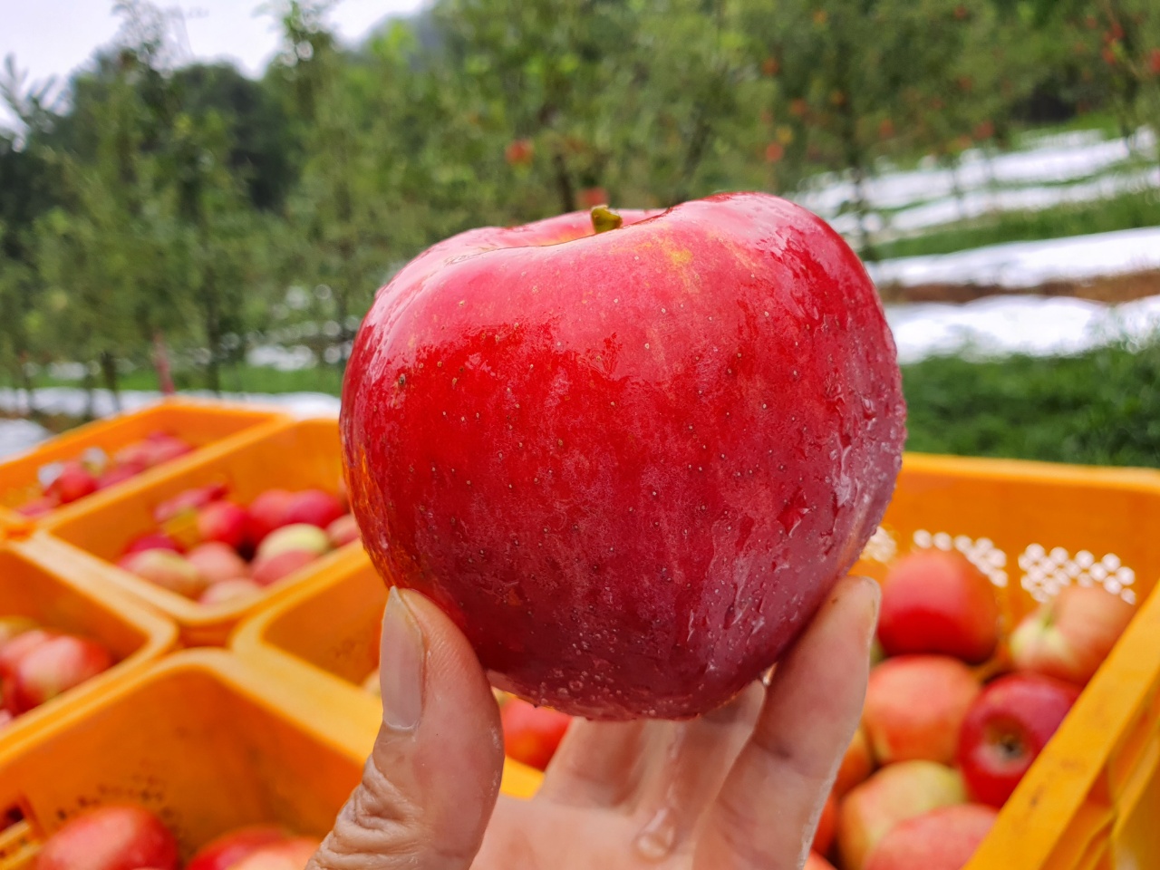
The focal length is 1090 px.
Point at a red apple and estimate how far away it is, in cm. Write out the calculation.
Pixel: (628, 444)
Opposite edges: (354, 509), (897, 380)
Apparent size = √((897 − 354)² + (509 − 380)²) = 558 px
Real size ≈ 8.4 cm
Depth = focal length × real size ÷ apparent size = 1090 × 8.4 ÷ 558 = 16.4 cm
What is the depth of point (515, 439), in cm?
15.9
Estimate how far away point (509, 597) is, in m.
0.166
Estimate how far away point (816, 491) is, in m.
0.167
